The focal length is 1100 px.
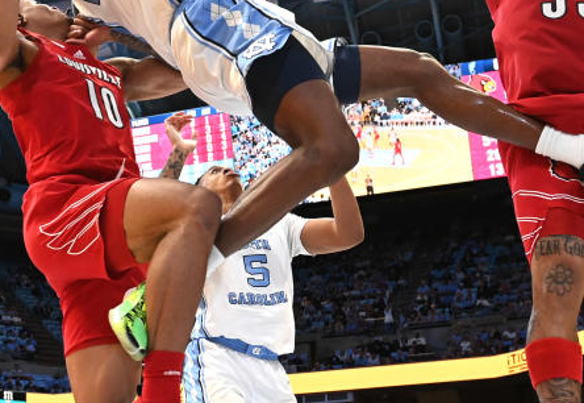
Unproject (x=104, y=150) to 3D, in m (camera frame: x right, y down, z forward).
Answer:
(-0.76, -0.21, 4.49)

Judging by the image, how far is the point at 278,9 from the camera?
4.01 m

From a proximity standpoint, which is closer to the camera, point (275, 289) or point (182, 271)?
point (182, 271)

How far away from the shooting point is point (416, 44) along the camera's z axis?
1065 inches

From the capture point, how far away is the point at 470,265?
100 ft

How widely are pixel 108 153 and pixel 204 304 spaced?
1894 mm

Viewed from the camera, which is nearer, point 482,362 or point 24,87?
point 24,87

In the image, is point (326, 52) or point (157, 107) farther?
point (157, 107)

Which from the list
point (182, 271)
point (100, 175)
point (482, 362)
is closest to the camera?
point (182, 271)

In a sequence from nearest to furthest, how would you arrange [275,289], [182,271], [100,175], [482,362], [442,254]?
[182,271] < [100,175] < [275,289] < [482,362] < [442,254]

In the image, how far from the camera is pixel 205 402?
227 inches

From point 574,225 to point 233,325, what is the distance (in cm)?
243

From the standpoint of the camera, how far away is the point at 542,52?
449 cm

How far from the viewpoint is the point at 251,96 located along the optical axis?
3.76 metres

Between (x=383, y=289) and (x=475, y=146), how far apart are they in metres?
8.45

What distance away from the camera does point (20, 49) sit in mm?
4503

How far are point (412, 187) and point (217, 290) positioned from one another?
17699 millimetres

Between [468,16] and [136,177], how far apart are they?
22910mm

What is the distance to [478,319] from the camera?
2846 centimetres

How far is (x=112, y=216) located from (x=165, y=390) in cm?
78

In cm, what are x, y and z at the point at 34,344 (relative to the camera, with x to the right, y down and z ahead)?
(-716, 396, 3139)

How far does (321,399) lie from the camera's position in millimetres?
27373

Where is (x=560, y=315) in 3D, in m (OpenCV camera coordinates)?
(1.00, 0.42, 4.08)
